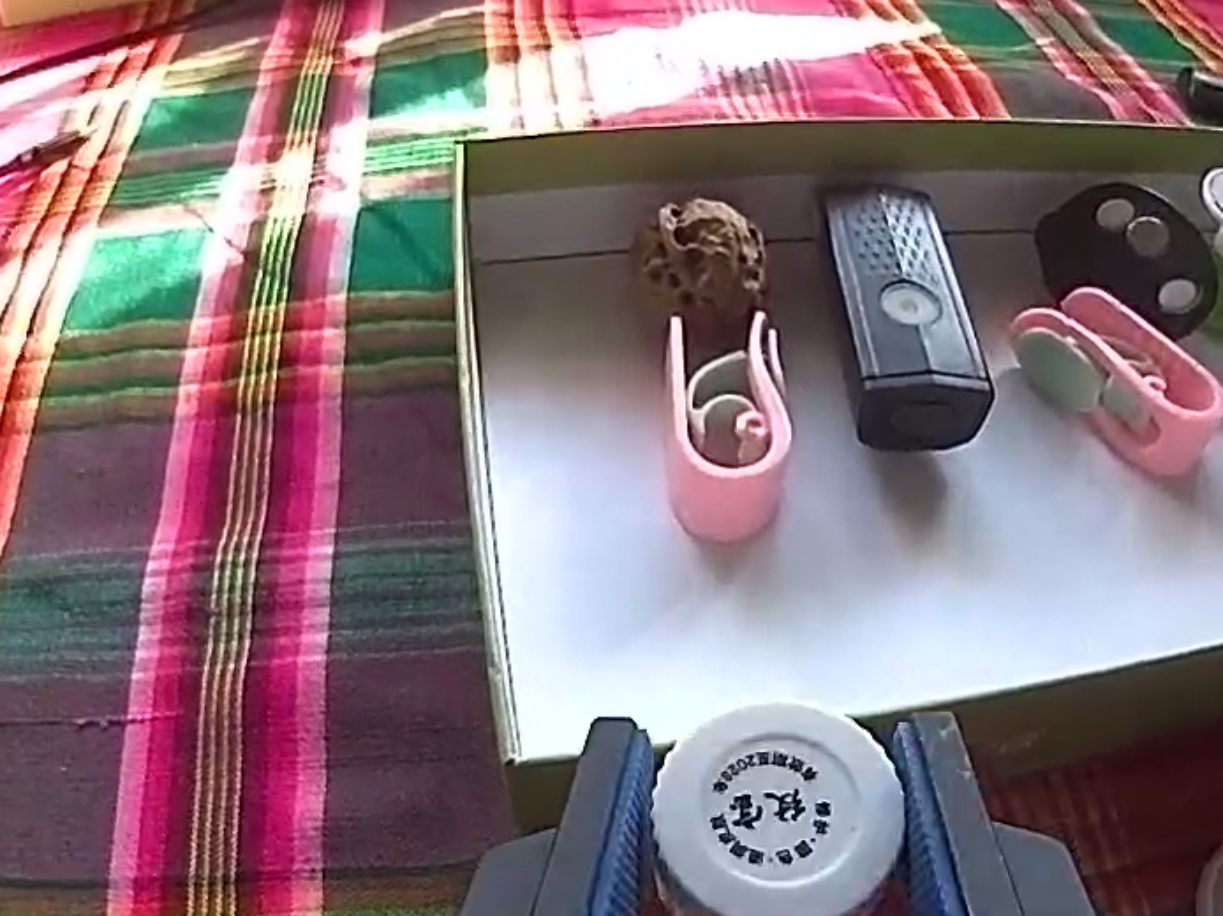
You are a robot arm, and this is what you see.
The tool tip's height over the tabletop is 4 centimeters.
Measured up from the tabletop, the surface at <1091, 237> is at 2 centimeters.
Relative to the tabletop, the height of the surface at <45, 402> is 0 centimeters.
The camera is 17 centimeters above the tabletop.
